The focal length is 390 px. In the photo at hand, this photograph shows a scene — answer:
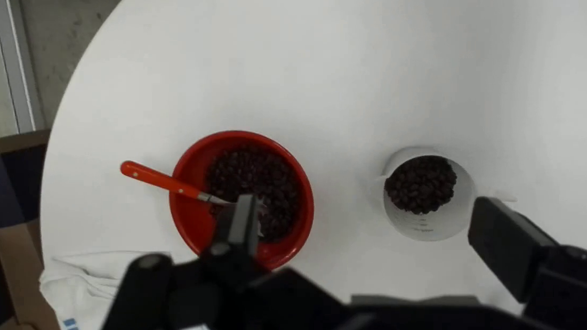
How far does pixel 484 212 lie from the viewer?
15.1cm

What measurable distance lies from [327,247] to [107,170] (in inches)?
12.00

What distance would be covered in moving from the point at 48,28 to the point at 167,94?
1.17m

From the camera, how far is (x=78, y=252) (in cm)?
55.5

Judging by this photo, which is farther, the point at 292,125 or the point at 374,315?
the point at 292,125

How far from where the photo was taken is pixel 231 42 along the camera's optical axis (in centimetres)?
44.8

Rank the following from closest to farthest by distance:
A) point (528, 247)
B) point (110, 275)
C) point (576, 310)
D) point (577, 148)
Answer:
point (576, 310), point (528, 247), point (577, 148), point (110, 275)

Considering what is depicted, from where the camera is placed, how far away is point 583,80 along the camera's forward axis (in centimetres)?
39.6

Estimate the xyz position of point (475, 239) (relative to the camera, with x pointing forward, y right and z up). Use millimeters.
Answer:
(158, 73, -30)

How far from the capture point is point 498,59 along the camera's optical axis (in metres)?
0.40

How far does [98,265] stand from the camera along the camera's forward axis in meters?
0.55

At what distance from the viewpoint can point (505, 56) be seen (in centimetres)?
40.3

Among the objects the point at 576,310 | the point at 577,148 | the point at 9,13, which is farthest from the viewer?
the point at 9,13

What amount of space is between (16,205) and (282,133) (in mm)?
636

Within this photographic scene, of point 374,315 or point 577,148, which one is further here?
point 577,148

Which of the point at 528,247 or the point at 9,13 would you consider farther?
the point at 9,13

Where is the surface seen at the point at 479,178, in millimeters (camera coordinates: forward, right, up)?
(435, 205, -15)

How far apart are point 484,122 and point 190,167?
33.0cm

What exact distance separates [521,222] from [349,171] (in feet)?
1.05

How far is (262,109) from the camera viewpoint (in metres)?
0.46

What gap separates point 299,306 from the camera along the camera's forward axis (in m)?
0.09

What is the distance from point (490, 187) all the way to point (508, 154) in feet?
0.13

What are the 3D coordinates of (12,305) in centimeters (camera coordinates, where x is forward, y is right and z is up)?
(83.3, -60.3, -30.1)
